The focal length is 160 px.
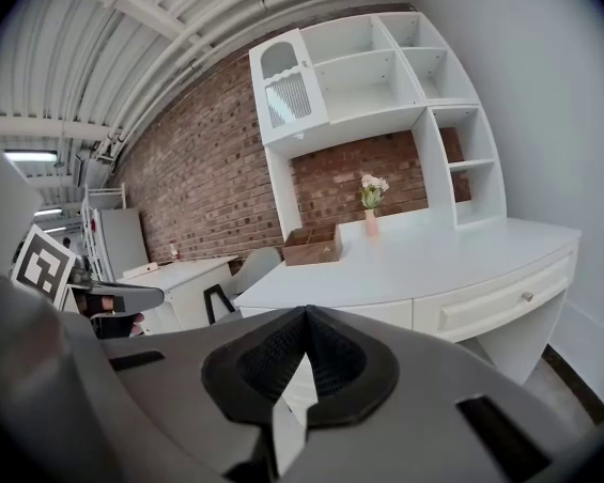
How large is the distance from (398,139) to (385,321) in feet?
3.025

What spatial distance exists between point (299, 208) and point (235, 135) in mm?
745

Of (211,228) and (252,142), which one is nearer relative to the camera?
(252,142)

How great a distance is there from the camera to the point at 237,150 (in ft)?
3.317

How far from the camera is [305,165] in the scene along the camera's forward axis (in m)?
0.900

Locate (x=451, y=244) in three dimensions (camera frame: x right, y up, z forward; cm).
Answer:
(45.5, -1.8, 38.6)

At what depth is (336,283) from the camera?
374mm

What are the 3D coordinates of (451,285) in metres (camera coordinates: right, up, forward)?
(0.273, -0.088, 0.229)

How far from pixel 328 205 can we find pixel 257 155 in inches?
23.39

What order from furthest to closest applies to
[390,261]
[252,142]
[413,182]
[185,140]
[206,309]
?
1. [185,140]
2. [252,142]
3. [206,309]
4. [413,182]
5. [390,261]

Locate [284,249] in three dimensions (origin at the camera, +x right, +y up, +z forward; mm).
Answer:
(-61, -29, 571)

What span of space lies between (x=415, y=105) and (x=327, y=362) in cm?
81.2

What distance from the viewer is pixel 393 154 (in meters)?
0.742

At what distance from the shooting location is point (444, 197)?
1.695 feet

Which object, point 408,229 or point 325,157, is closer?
point 408,229

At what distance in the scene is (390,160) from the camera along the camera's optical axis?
756 mm

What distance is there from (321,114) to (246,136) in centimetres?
69.2

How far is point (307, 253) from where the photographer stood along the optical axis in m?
0.546

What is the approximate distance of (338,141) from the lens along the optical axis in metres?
0.726

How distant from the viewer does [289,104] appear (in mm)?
550

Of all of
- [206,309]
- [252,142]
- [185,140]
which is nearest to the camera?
[206,309]

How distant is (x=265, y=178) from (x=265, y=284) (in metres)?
0.771

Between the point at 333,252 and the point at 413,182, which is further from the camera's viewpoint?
the point at 413,182
